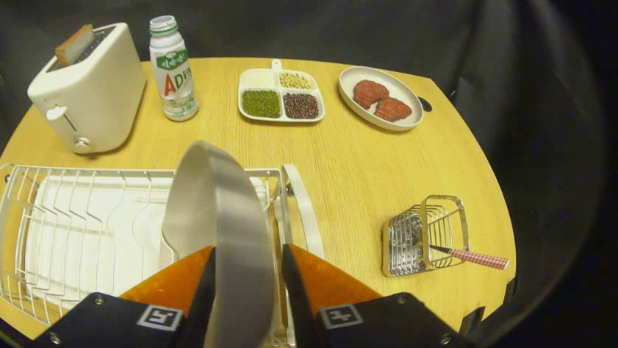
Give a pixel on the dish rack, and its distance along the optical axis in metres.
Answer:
[71,233], 0.193 metres

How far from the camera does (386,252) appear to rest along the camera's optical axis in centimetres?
30.0

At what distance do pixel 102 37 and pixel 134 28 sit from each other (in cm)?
24.5

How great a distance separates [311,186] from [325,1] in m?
0.56

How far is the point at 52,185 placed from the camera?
8.10 inches

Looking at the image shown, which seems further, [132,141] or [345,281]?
[132,141]

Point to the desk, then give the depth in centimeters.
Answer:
(358, 174), 37.5 centimeters

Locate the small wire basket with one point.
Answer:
[428, 233]

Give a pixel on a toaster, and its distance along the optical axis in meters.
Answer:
[90, 90], 0.176 meters

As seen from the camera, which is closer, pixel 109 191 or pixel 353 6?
pixel 109 191

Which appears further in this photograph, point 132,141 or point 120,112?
point 132,141

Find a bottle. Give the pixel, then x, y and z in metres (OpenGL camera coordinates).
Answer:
(173, 71), at (-0.174, 0.156, -0.253)

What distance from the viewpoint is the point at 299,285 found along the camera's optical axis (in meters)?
0.10

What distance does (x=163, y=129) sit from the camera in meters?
0.33

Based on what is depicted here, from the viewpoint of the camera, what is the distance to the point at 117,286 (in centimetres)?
18.8

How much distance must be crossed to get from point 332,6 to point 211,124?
512mm

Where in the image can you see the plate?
(219,248)

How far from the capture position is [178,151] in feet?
1.03

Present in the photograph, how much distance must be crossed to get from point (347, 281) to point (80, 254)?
12.49 inches

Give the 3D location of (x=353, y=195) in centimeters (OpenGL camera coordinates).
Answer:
(6.6, -3.6, -35.2)

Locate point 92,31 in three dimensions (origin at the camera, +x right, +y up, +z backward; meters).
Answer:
(-0.329, 0.263, -0.194)

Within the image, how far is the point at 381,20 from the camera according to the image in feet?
1.89

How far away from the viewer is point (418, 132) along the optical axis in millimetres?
471
